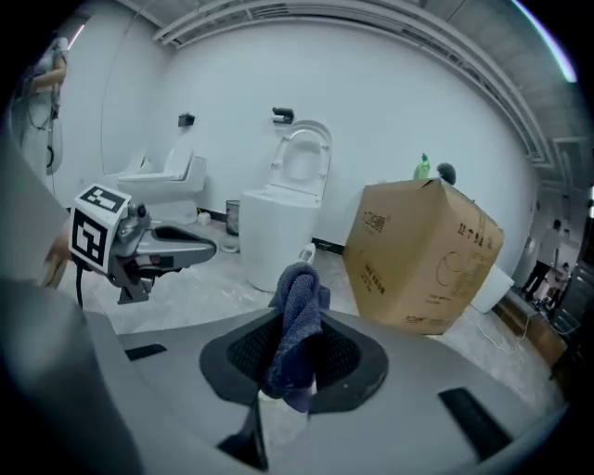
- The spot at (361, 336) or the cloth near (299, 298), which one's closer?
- I'd say the spot at (361, 336).
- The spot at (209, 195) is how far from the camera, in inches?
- Estimated at 49 inches.
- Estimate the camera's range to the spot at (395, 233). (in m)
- About 0.50 meters.
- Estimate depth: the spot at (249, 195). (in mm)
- 451 millimeters, roughly.
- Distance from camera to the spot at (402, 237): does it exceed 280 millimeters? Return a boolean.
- True
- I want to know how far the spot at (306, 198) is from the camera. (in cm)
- That's 83 centimeters.
